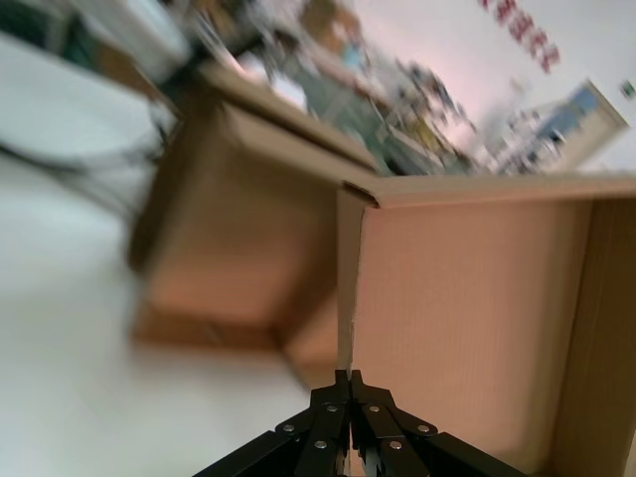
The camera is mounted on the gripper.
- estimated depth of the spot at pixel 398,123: 474 centimetres.
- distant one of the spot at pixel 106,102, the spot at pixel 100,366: The spot at pixel 106,102.
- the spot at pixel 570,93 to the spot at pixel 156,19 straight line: 673 centimetres.
